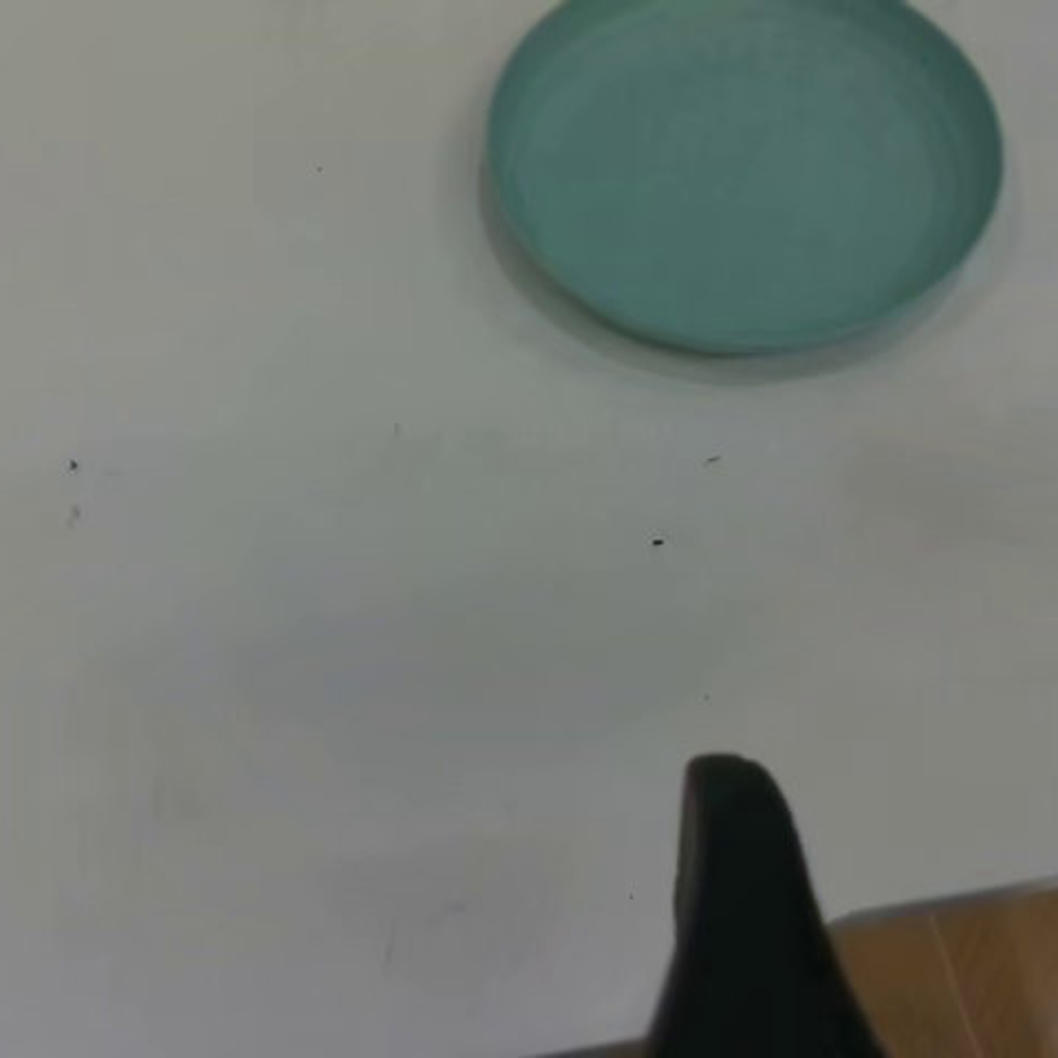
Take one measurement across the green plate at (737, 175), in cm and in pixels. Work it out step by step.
Real size ~ 19.4 cm
Edges: (490, 176), (999, 176)
Size in the image = 999 - 490 = 509 px
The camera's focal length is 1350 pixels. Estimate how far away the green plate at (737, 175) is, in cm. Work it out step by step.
Distance from the camera = focal length * real size / size in the image = 1350 * 19.4 / 509 = 51.5 cm
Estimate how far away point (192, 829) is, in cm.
42.8
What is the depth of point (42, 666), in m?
0.454
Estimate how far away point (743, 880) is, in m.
0.102
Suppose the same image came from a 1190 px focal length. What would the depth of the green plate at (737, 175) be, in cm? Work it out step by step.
Distance from the camera = focal length * real size / size in the image = 1190 * 19.4 / 509 = 45.4 cm
